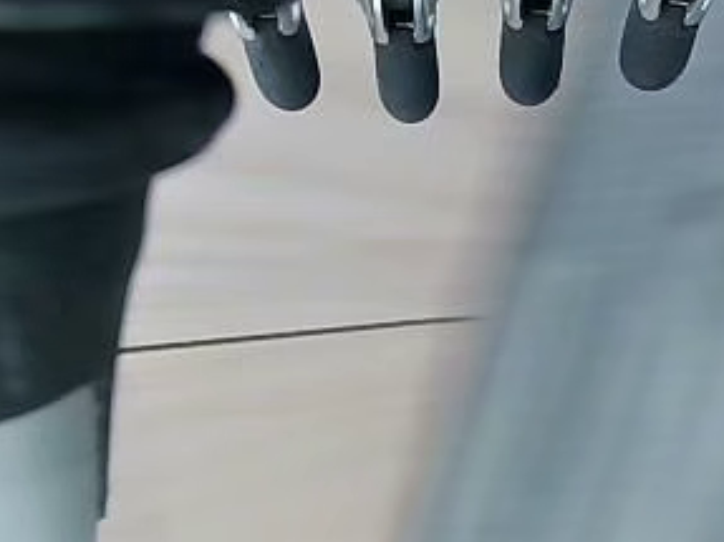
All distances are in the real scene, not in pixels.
The estimated distance from point (682, 513) to point (261, 271) is thirty-nine centimetres.
The z-distance from the camera to point (682, 513) is sixty-two centimetres.
The range from the camera to point (261, 271) is fifty centimetres.
The estimated depth of point (122, 281) from the camera is seven centimetres.
The camera is separated from point (654, 185) by sixty-three centimetres.
Point (200, 475) sits deeper in the scene than point (147, 318), by seven centimetres.
The distance between the lens and point (99, 265) is seven centimetres.
